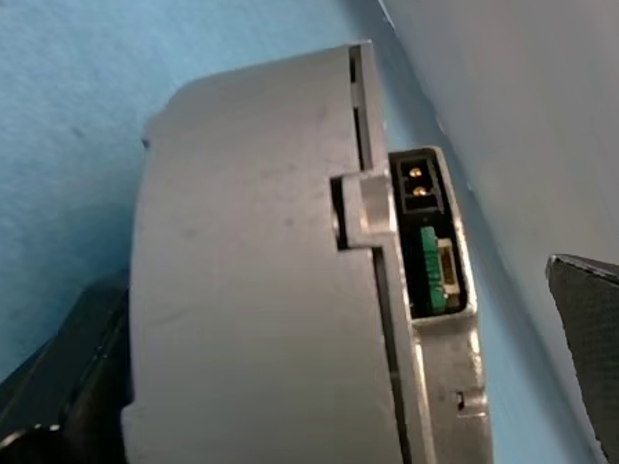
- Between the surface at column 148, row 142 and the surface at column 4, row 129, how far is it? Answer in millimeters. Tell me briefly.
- I'd say 29 mm.
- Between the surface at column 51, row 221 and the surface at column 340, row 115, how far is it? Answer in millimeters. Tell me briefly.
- I'd say 51 mm.
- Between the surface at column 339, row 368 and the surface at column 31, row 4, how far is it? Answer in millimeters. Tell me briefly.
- I'd say 93 mm.
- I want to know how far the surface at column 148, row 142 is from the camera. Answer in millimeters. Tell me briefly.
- Maybe 79 mm.
